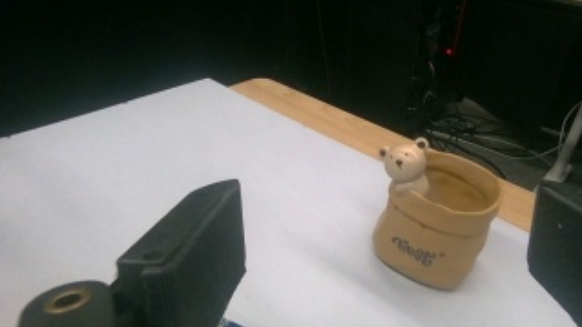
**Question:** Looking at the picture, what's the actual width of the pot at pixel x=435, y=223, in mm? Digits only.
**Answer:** 74

